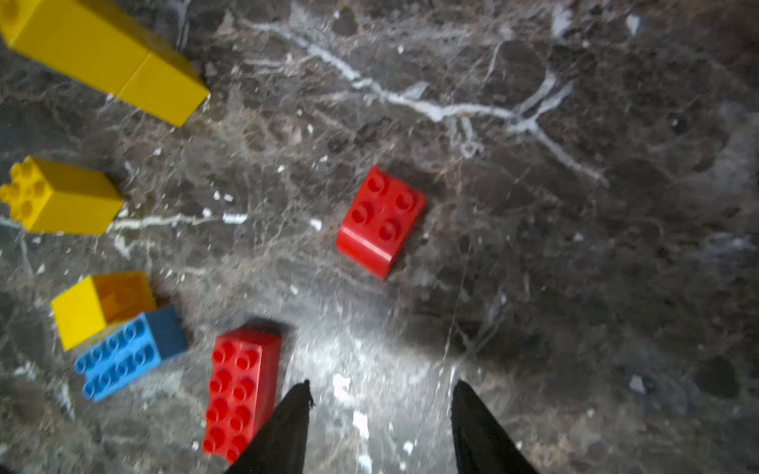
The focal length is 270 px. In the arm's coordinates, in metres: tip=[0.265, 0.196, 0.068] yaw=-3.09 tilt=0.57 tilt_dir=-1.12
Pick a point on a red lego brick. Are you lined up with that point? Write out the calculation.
Red lego brick: at (386, 208)
Going straight down, the gripper lands at: (401, 346)
Error right in the image ≈ -0.004 m
Error up in the image ≈ 0.068 m
Image right, in the arm's axes = (cos(yaw), sin(yaw)) = (cos(-3.09), sin(-3.09)) = (-0.999, -0.052)
Image up, in the arm's axes = (-sin(yaw), cos(yaw)) = (0.052, -0.999)
Move = error right × image right + error up × image up = -0.004 × (-0.999, -0.052) + 0.068 × (0.052, -0.999) = (0.008, -0.068) m
Target = tip + move = (0.265, 0.196) + (0.008, -0.068) = (0.273, 0.128) m
Distance to move = √(0.008² + (-0.068)²) = 0.068 m
Lined up (within 0.02 m)? 0.068 ≥ 0.02, so no
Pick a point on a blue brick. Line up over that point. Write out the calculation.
Blue brick: at (148, 339)
Going straight down, the gripper lands at: (401, 346)
Error right in the image ≈ -0.156 m
Error up in the image ≈ -0.002 m
Image right, in the arm's axes = (cos(yaw), sin(yaw)) = (cos(-3.09), sin(-3.09)) = (-0.999, -0.052)
Image up, in the arm's axes = (-sin(yaw), cos(yaw)) = (0.052, -0.999)
Move = error right × image right + error up × image up = -0.156 × (-0.999, -0.052) + (-0.002) × (0.052, -0.999) = (0.156, 0.010) m
Target = tip + move = (0.265, 0.196) + (0.156, 0.010) = (0.421, 0.206) m
Distance to move = √(0.156² + 0.010²) = 0.156 m
Lined up to begin with (within 0.02 m)? 0.156 ≥ 0.02, so no
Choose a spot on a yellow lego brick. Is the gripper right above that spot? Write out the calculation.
Yellow lego brick: at (104, 300)
Going straight down, the gripper lands at: (401, 346)
Error right in the image ≈ -0.179 m
Error up in the image ≈ 0.021 m
Image right, in the arm's axes = (cos(yaw), sin(yaw)) = (cos(-3.09), sin(-3.09)) = (-0.999, -0.052)
Image up, in the arm's axes = (-sin(yaw), cos(yaw)) = (0.052, -0.999)
Move = error right × image right + error up × image up = -0.179 × (-0.999, -0.052) + 0.021 × (0.052, -0.999) = (0.180, -0.012) m
Target = tip + move = (0.265, 0.196) + (0.180, -0.012) = (0.445, 0.184) m
Distance to move = √(0.180² + (-0.012)²) = 0.180 m
Lined up (within 0.02 m)? 0.180 ≥ 0.02, so no
